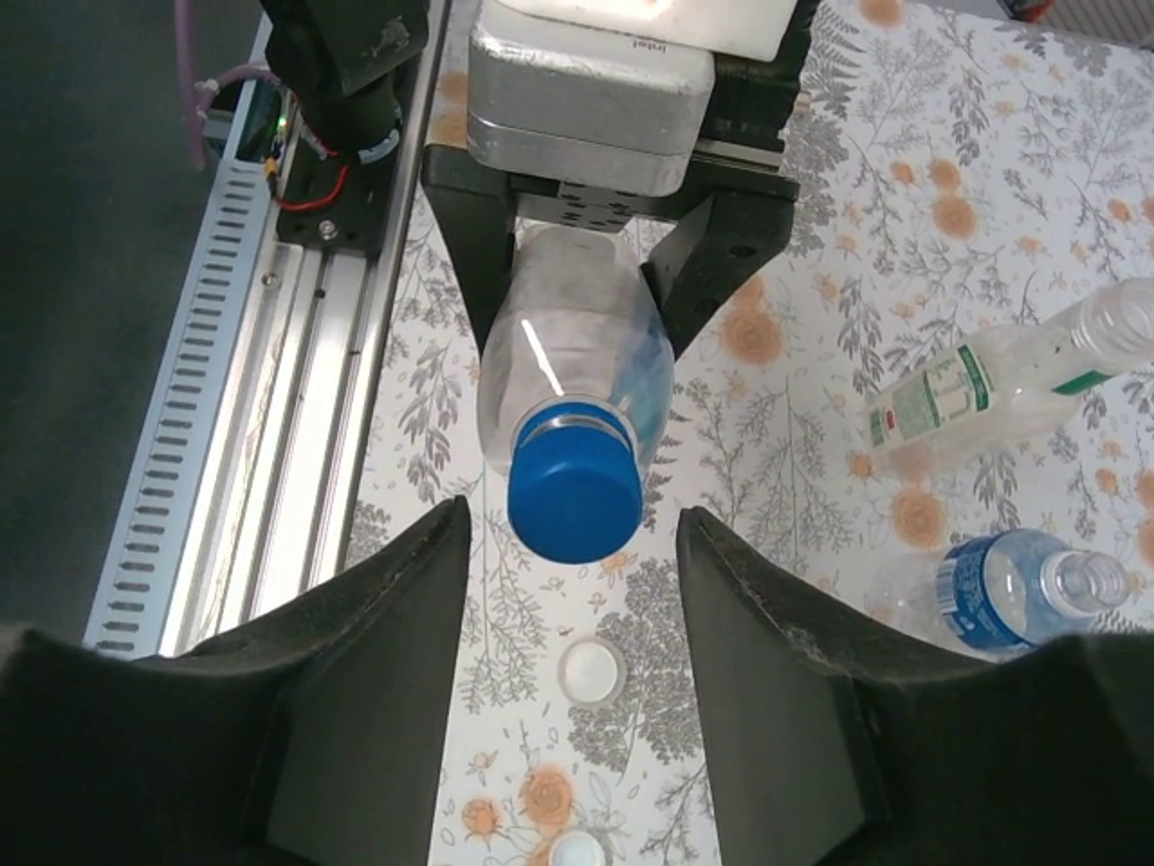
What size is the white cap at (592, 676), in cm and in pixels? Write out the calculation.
Real span ≈ 4.1 cm
Edges: (592, 637), (592, 708)
Apparent span = 708 - 637 = 71 px
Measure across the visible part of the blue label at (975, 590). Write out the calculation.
Real span ≈ 5.6 cm
Edges: (963, 546), (992, 650)
Apparent span = sqrt((992 - 963)^2 + (650 - 546)^2) = 108 px
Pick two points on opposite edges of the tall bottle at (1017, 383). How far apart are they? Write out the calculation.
Real span ≈ 6.3 cm
Edges: (997, 326), (1036, 433)
Apparent span = sqrt((1036 - 997)^2 + (433 - 326)^2) = 114 px
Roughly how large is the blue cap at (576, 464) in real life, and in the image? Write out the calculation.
Real span ≈ 3.7 cm
Edges: (576, 403), (576, 563)
Apparent span = 563 - 403 = 160 px
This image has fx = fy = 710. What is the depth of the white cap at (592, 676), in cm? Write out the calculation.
Distance from the camera = focal length * real span / apparent span = 710 * 4.1 / 71 = 41.0 cm
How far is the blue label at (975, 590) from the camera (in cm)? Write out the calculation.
Distance from the camera = focal length * real span / apparent span = 710 * 5.6 / 108 = 36.8 cm
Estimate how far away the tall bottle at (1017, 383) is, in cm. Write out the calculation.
Distance from the camera = focal length * real span / apparent span = 710 * 6.3 / 114 = 39.2 cm
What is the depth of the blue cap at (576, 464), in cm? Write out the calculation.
Distance from the camera = focal length * real span / apparent span = 710 * 3.7 / 160 = 16.4 cm
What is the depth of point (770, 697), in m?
0.076
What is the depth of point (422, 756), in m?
0.106
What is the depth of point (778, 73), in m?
0.121
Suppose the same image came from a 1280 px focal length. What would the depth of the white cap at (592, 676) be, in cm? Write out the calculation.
Distance from the camera = focal length * real span / apparent span = 1280 * 4.1 / 71 = 73.9 cm
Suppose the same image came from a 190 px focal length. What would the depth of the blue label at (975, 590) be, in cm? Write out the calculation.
Distance from the camera = focal length * real span / apparent span = 190 * 5.6 / 108 = 9.9 cm
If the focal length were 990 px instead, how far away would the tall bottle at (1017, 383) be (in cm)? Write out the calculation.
Distance from the camera = focal length * real span / apparent span = 990 * 6.3 / 114 = 54.7 cm
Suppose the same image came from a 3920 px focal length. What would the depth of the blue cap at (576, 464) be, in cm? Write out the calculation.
Distance from the camera = focal length * real span / apparent span = 3920 * 3.7 / 160 = 90.7 cm
